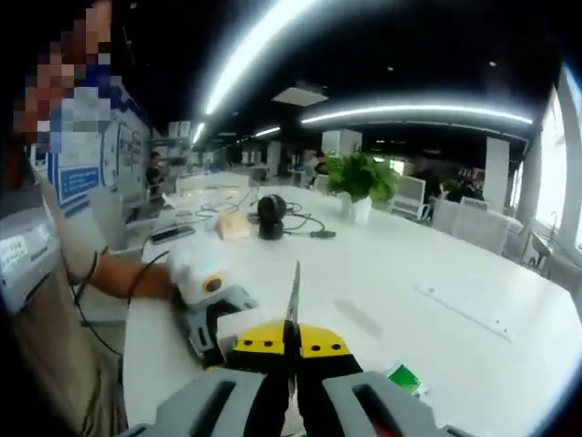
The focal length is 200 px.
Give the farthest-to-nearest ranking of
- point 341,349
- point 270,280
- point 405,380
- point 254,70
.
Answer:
point 254,70 > point 270,280 > point 405,380 > point 341,349

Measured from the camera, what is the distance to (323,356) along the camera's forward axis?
2.69 inches

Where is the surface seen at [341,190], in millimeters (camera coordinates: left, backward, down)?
(-215, -831, -122)

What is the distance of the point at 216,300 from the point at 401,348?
11.28 inches

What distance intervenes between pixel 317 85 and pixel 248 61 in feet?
4.620

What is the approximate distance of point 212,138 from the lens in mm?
4741

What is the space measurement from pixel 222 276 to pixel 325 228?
0.577 m

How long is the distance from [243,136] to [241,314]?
5.479 meters

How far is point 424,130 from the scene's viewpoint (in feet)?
11.196

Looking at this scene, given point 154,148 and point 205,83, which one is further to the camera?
point 154,148

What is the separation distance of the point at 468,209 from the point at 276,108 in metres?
4.508

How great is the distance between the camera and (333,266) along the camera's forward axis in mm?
480

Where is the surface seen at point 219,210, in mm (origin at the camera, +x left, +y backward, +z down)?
(358, -947, -44)

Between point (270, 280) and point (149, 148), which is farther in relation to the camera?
point (149, 148)

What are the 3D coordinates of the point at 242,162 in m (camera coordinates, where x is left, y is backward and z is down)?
(1.321, -5.163, -1.538)

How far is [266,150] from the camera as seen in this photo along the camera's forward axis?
17.114ft

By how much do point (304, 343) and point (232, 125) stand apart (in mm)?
5641

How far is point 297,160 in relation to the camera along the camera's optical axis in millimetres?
5217

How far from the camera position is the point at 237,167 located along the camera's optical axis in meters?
5.153

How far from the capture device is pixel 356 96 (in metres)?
3.188

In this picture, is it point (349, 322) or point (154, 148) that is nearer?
point (349, 322)

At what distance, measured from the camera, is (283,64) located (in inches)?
95.06

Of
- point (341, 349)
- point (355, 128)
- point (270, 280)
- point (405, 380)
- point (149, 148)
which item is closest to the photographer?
point (341, 349)
